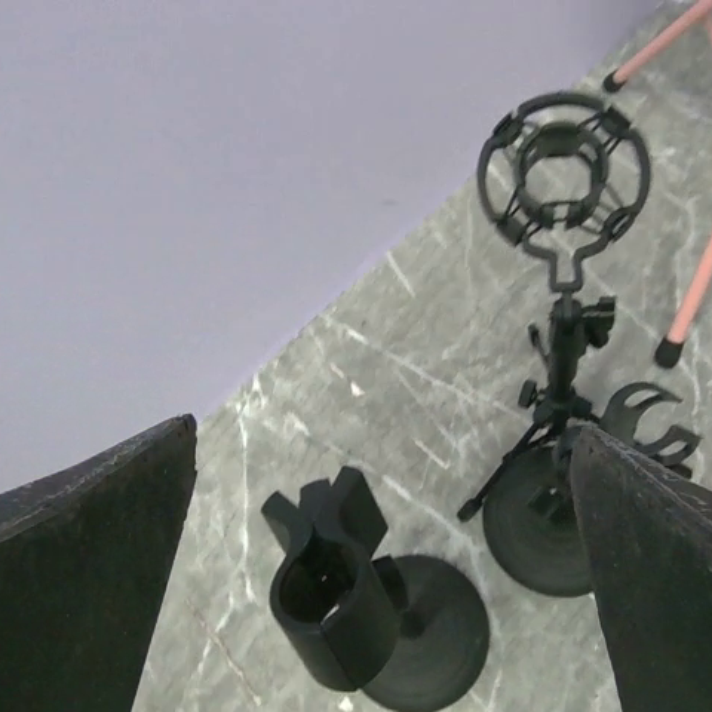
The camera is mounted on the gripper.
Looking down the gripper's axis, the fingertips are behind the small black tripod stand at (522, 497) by 5.9 in.
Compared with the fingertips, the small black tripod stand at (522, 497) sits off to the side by 3.6 in right.
